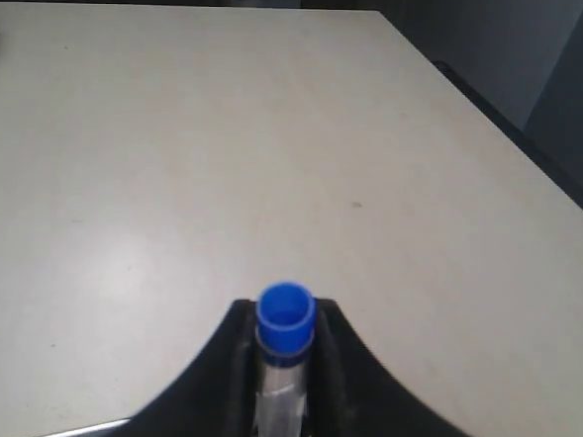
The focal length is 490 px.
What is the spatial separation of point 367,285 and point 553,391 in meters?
0.121

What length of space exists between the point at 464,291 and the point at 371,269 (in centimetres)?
6.4

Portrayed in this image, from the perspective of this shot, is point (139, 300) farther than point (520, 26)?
No

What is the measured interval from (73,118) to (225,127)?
13.1 cm

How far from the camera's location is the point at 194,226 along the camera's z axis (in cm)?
34.7

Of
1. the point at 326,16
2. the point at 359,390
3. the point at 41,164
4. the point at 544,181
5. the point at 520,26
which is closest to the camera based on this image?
the point at 359,390

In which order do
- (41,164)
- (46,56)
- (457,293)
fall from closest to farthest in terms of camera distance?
(457,293) < (41,164) < (46,56)

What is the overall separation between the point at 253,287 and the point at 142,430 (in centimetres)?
24.9

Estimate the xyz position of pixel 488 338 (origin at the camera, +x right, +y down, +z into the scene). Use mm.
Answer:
(122, 74, 309)

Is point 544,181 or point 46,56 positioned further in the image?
point 46,56

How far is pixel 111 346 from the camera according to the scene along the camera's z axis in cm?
27.2

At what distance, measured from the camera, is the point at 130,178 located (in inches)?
14.85

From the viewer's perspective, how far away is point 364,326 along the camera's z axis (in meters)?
0.303

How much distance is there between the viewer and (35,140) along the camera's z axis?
39.6 cm

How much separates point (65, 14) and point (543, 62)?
0.757 metres

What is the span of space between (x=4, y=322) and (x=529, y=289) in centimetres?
33.2

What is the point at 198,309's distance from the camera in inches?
11.68

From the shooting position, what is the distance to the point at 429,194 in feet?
1.342

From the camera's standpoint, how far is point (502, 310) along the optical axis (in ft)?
1.071

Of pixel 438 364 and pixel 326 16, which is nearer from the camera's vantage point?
pixel 438 364

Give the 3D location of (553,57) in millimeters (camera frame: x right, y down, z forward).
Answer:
(442, -271, 827)

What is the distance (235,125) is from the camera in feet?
1.479

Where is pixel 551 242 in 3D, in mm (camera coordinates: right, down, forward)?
(201, 19, 383)
